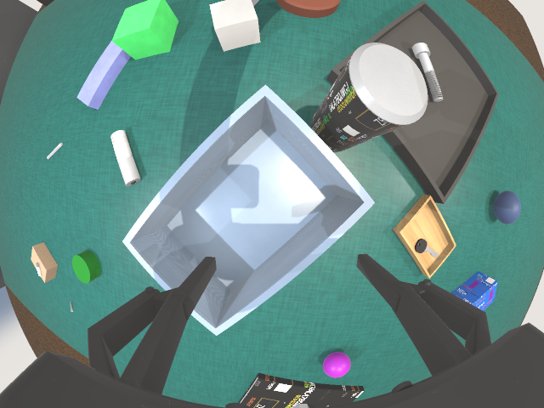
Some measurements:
How much distance separates the camera from the battery at pixel column 125, row 158? In metres, please. Digits only.
Answer: 0.207
i need the depth for the bin at pixel column 248, row 210
In metres, please. Digits only.
Answer: 0.228
Tell me the distance from the viewpoint to the block at pixel column 235, row 23. In metres, please. Digits only.
Answer: 0.162
Is the ball at pixel column 337, row 365 farther from the camera than the can at pixel column 371, row 98? Answer yes or no.
Answer: Yes
Find the distance between the key at pixel column 424, row 247 and the camera. In metres, please. Digits only.
Answer: 0.228
Report the depth value at the bolt at pixel column 427, row 70. In metres, please. Digits only.
Answer: 0.188
At what distance from the camera does the tray at pixel column 427, row 231 appear? In metres, please. Digits only.
Answer: 0.229
